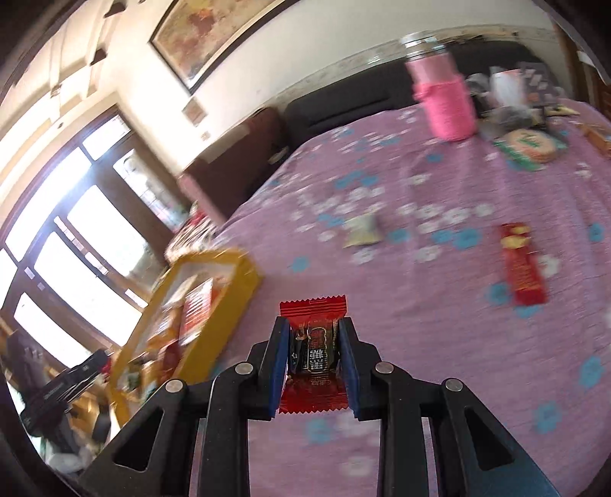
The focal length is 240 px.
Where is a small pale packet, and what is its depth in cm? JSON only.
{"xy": [363, 229], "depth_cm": 27.1}
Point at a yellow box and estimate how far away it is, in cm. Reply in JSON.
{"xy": [225, 306], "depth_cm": 26.5}
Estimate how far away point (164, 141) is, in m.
2.46
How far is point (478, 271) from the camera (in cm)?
16.0
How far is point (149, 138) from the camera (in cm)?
243.6
